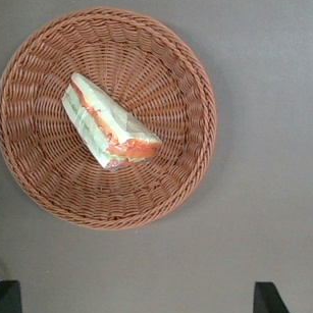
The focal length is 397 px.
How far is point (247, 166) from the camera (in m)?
0.586
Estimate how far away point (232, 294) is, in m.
0.630
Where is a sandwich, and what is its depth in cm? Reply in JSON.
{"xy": [108, 124], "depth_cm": 46.4}
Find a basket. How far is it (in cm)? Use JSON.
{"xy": [35, 64], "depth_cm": 52.4}
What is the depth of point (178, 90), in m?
0.548
